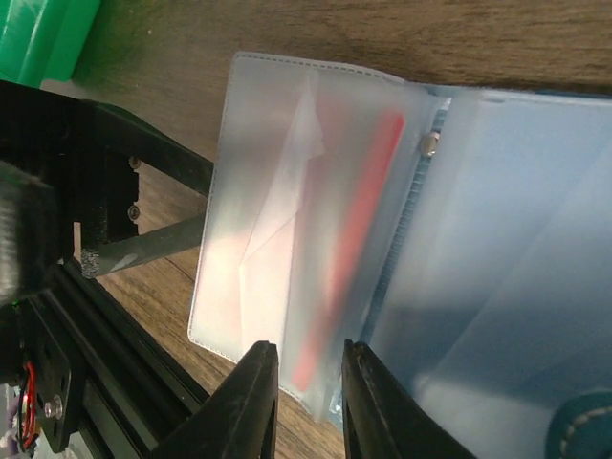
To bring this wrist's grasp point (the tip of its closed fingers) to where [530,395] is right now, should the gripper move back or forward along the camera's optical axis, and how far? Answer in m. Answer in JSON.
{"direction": "back", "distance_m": 0.021}

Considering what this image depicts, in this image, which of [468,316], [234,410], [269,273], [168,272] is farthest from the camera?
[168,272]

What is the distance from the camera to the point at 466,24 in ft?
0.316

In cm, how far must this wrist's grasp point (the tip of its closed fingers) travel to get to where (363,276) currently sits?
2.6

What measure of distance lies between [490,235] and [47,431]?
1.027 ft

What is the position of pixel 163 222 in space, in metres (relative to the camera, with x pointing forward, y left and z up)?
(0.189, 0.072, 0.004)

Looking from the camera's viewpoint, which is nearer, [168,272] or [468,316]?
[468,316]

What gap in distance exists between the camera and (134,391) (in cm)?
20.8

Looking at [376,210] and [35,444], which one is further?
[35,444]

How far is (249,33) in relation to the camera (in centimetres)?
15.0

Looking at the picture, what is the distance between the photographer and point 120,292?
0.217m

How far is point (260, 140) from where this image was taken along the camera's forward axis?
111 mm

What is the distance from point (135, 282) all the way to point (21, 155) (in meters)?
0.098

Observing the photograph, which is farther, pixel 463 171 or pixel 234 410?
pixel 463 171

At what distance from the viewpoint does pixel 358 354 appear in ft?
0.278

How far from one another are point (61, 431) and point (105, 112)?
0.735 feet

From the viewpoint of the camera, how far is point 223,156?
4.55 inches

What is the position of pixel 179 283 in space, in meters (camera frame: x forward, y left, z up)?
(0.178, 0.060, -0.026)

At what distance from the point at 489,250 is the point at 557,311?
0.055 ft

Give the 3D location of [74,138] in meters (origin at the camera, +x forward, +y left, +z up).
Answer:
(0.136, 0.084, 0.033)

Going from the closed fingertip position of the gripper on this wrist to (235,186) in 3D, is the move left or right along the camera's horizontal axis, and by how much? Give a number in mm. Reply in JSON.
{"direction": "left", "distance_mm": 23}

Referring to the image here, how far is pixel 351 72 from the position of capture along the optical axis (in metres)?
0.097

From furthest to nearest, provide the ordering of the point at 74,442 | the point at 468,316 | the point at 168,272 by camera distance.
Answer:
the point at 74,442 > the point at 168,272 > the point at 468,316

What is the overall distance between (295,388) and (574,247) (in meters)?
0.084

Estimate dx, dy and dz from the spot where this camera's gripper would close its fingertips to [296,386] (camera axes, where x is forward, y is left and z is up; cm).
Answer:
(1.9, 0.4, -1.4)

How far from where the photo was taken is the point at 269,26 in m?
0.143
